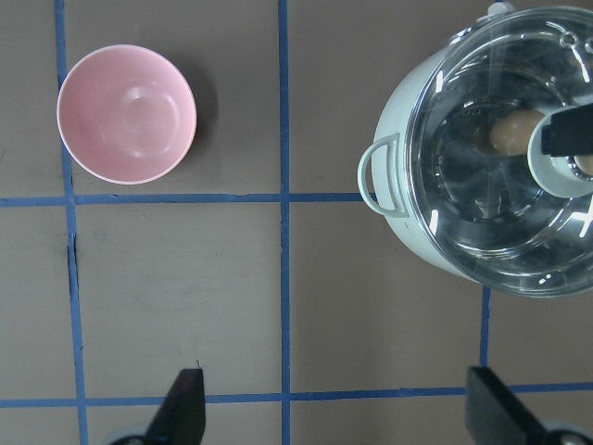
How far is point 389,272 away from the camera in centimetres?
50.3

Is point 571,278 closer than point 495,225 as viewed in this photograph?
Yes

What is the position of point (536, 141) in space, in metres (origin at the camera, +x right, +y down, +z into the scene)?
(0.170, -0.058, 0.308)

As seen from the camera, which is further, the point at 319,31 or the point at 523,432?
the point at 319,31

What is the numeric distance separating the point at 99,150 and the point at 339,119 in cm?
26.1

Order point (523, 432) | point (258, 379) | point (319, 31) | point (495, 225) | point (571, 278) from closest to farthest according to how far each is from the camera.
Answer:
1. point (523, 432)
2. point (571, 278)
3. point (495, 225)
4. point (319, 31)
5. point (258, 379)

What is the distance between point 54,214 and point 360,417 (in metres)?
0.429

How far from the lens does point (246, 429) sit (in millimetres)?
514

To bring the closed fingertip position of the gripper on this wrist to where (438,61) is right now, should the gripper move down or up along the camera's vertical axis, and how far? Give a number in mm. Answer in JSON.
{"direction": "up", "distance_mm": 192}

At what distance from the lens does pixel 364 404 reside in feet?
1.698

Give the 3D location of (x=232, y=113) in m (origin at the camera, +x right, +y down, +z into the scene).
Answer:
(-0.076, -0.121, 0.478)

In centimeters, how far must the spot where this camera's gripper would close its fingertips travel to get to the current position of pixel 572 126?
20.7

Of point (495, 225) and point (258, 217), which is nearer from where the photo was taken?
point (495, 225)

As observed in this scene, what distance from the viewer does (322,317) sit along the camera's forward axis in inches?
19.88

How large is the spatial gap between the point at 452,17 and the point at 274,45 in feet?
0.662

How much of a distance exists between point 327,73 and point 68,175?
1.019 ft

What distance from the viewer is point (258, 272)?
1.629 ft

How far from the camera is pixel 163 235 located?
19.20 inches

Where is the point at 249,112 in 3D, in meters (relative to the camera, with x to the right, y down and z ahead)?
(-0.057, -0.122, 0.479)

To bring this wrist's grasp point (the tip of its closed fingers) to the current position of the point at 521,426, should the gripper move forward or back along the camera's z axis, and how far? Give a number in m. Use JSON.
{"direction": "back", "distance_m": 0.050}

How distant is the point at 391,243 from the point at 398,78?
0.616 ft

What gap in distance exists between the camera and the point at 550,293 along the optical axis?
1.269ft

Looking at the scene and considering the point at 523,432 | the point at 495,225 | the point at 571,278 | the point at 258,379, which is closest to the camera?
the point at 523,432

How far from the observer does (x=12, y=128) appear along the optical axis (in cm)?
46.9

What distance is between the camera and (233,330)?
50.2 cm

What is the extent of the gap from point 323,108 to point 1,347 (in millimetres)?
461

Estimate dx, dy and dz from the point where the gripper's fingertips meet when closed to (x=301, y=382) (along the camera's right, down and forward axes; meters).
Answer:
(-0.011, 0.133, 0.351)
